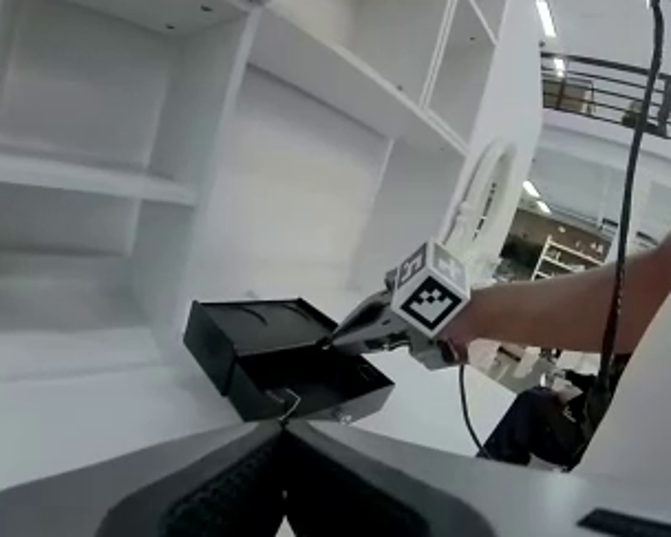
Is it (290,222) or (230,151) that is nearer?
(230,151)

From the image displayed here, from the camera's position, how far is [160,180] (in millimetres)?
392

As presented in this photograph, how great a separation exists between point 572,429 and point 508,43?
175.9cm

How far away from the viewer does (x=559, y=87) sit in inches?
141.24

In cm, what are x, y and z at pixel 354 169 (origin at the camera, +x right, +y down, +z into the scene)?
(5.6, -27.9, 91.9)

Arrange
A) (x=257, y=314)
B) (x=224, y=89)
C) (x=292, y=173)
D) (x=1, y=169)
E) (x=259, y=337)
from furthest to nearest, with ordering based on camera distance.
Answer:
(x=292, y=173)
(x=257, y=314)
(x=259, y=337)
(x=224, y=89)
(x=1, y=169)

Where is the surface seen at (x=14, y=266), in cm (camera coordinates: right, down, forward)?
(-52.2, -0.1, 39.7)

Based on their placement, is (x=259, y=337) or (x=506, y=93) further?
(x=506, y=93)

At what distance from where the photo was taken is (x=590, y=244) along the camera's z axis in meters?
4.218

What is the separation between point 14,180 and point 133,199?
30.6 centimetres

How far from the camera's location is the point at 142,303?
1.647ft

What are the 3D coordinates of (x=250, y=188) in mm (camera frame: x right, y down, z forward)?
(-184, -175, 699)

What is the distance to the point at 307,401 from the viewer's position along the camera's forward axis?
489 mm

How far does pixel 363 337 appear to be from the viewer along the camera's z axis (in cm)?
43.4

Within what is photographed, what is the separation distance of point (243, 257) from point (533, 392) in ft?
4.646

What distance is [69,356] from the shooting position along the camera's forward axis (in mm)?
352

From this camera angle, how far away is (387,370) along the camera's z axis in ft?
2.223

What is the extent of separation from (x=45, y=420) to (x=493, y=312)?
52.6 centimetres

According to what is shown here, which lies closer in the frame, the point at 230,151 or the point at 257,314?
the point at 257,314

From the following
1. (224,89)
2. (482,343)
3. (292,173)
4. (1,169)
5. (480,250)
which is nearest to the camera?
(1,169)

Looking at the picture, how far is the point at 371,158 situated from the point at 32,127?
2.716 ft

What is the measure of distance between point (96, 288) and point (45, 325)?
5.79 inches

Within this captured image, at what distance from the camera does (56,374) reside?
322 mm
